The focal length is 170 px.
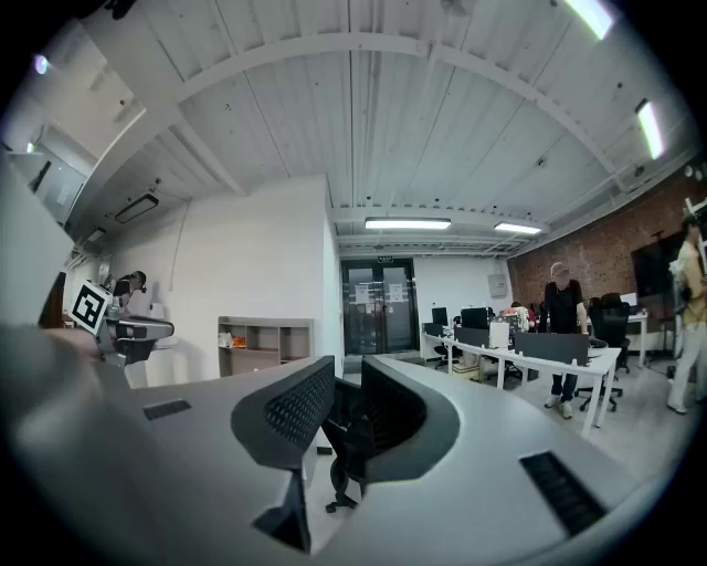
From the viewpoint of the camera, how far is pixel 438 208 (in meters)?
2.40

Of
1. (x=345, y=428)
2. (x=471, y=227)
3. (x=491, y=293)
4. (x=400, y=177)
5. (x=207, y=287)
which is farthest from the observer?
(x=491, y=293)

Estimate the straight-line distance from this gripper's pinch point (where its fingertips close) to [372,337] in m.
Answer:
4.12

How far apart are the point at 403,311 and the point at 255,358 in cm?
345.5

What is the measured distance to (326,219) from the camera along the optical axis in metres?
1.77

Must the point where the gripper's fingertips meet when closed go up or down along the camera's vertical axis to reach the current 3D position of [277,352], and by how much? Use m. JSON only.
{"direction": "down", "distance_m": 0.560}

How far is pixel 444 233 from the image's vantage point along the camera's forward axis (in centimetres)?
305.3

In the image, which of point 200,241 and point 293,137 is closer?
point 293,137

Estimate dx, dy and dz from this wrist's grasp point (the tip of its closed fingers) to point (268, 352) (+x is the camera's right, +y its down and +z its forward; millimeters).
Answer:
(-666, 563, 1120)

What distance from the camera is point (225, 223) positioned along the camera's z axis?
1593 mm

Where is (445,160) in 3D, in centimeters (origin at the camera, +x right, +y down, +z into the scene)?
(104.2, -127.8, 148.1)

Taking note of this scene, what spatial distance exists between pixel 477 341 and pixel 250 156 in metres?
3.51

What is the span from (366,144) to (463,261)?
4078 millimetres

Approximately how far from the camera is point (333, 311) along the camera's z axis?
199.0 cm

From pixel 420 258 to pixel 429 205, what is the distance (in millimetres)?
2013

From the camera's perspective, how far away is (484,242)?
3.13 m

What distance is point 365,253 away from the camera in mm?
3737

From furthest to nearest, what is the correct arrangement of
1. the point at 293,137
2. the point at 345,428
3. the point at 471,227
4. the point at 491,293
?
the point at 491,293 > the point at 471,227 > the point at 293,137 > the point at 345,428

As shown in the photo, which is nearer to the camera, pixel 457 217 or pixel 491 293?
pixel 457 217

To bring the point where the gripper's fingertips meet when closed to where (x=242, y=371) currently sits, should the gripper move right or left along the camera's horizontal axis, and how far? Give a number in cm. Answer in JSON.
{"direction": "left", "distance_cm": 100.8}

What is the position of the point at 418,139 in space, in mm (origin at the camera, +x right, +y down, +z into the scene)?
(640, -1310, 1272)

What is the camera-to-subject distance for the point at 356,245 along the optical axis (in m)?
3.86

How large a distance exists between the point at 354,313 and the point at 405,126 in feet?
12.17

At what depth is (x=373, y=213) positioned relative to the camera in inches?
93.44

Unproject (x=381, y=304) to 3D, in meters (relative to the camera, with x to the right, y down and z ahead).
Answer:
(0.756, 0.683, 4.068)

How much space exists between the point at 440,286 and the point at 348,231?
2.71 meters

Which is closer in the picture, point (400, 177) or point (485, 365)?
point (400, 177)
